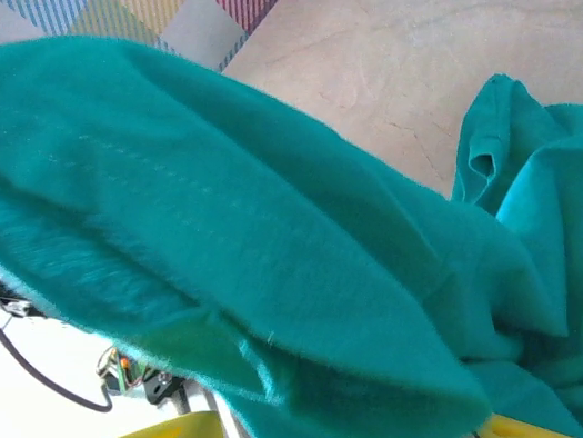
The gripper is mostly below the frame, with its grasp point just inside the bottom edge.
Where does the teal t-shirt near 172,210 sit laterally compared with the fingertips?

left 28 millimeters

